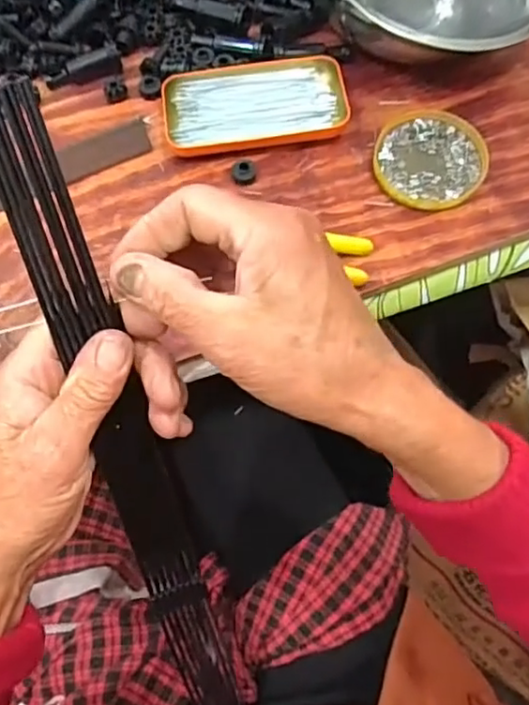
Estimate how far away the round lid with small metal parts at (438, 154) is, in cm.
48.7
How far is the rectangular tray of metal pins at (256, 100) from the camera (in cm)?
50.6
